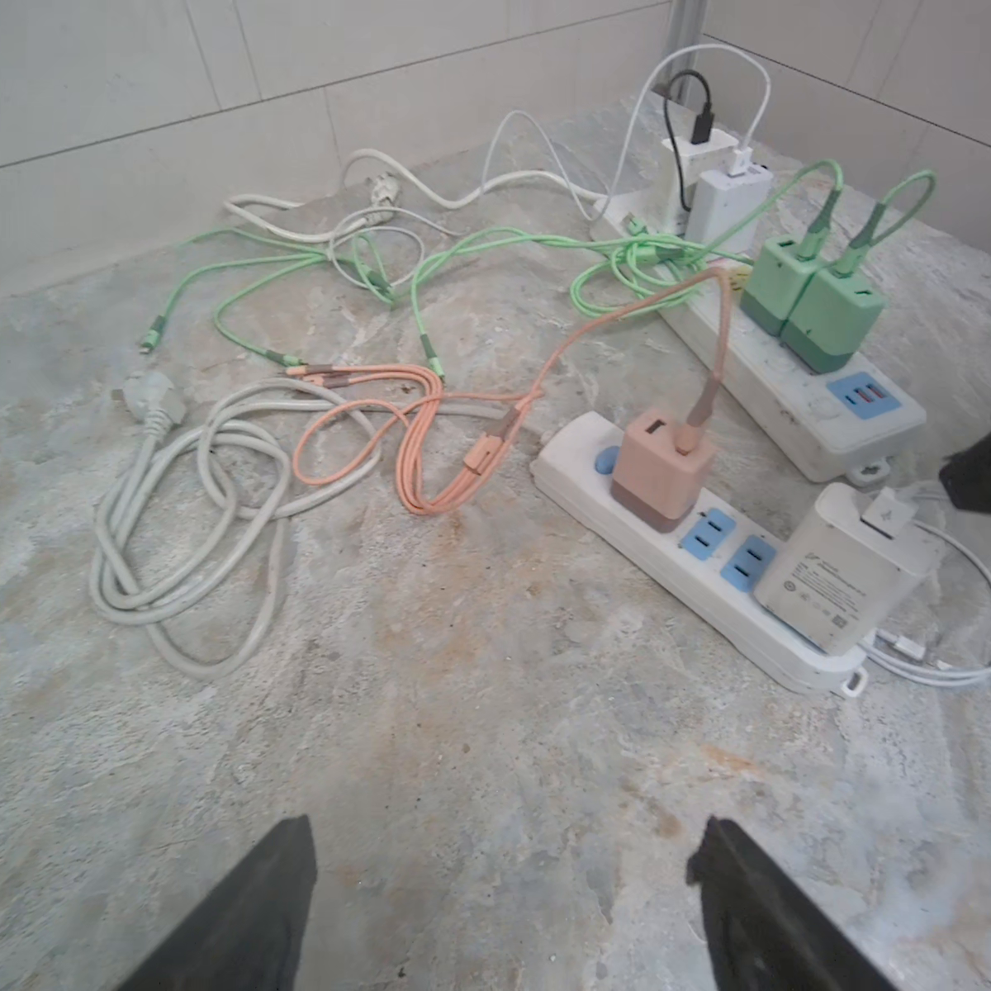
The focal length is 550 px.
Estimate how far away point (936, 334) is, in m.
0.422
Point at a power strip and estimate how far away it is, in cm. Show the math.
Position in the image: (708, 562)
Opposite edges: (679, 598), (746, 515)
Size in pixels = sqrt((746 - 679)**2 + (598 - 515)**2) = 107 px
True size ~ 5.7 cm
Distance from the camera = focal length * true size / size in pixels = 550 * 5.7 / 107 = 29.3 cm
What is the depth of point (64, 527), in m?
0.318
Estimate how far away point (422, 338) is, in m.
0.415
